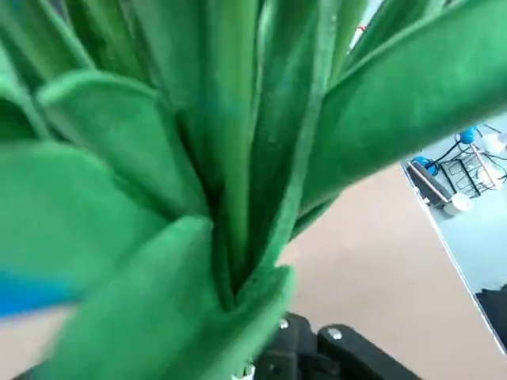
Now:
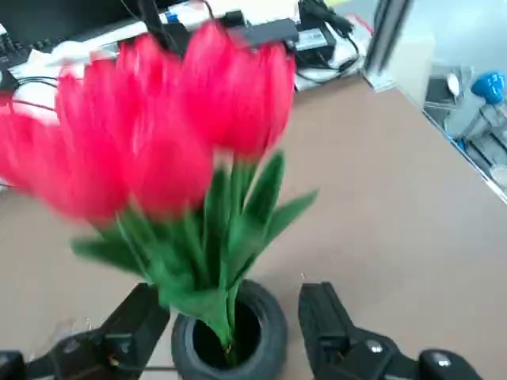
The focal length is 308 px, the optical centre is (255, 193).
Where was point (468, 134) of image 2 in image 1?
[442, 160]
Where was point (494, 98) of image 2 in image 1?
[468, 139]
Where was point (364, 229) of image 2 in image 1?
[344, 268]
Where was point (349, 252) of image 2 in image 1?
[330, 287]
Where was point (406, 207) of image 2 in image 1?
[378, 254]
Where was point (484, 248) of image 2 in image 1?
[429, 294]
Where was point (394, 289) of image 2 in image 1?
[359, 319]
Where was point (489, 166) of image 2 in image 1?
[454, 192]
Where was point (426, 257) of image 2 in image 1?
[386, 297]
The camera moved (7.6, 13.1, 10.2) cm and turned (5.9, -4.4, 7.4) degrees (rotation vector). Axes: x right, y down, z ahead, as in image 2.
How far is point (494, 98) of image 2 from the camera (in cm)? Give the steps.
Same point in image 1: (468, 139)
Lens distortion: small
With the camera's turn undone = (468, 139) rotated by (-5.9, 4.4, -7.4) degrees = (493, 140)
Shift in y = 140 - 98 = 42 px
Pixels from centre = 140 - 193 = -53 px
Depth = (focal length * move down - pixels from centre * move ahead) / shift = (308 * 13.1 - (-53) * 10.2) / 42 = (4034.8 - (-540.6)) / 42 = 4575.4 / 42 = 108.9 cm
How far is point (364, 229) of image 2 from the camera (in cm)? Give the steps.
Same point in image 1: (344, 268)
Lens distortion: small
With the camera's turn undone = (344, 268) rotated by (-5.9, 4.4, -7.4) degrees = (385, 291)
Shift in y = 291 - 229 = 62 px
Pixels from centre = 291 - 193 = 98 px
Depth = (focal length * move down - pixels from centre * move ahead) / shift = (308 * 13.1 - 98 * 10.2) / 62 = (4034.8 - 999.6) / 62 = 3035.2 / 62 = 49.0 cm
